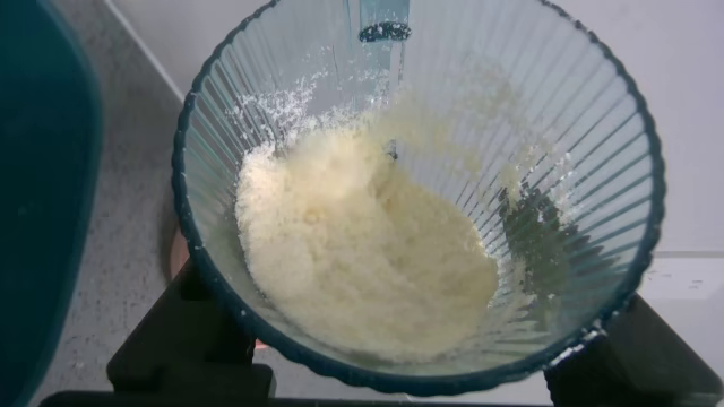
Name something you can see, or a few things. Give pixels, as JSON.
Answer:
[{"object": "cup", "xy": [588, 147]}]

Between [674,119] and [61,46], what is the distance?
0.378 m

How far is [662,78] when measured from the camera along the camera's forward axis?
0.798ft

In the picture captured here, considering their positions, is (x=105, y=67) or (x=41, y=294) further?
(x=105, y=67)

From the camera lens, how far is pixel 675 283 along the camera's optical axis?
398 mm

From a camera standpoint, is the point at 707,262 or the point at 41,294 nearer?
the point at 41,294

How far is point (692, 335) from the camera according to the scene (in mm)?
456

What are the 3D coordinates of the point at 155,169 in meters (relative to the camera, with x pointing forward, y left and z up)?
(0.294, 0.164, 0.031)

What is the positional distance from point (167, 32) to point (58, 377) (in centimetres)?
24.6

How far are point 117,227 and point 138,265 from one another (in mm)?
33

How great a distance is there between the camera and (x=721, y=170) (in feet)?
0.964

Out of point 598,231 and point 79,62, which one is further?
point 79,62

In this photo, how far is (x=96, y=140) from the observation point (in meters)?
0.175

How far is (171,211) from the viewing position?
30.7 cm

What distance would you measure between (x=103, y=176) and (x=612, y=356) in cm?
29.6

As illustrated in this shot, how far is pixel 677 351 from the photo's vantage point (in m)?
0.072

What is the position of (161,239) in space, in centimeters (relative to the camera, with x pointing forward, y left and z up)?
(29.6, 16.0, -2.6)

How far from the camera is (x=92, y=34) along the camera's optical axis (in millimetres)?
251
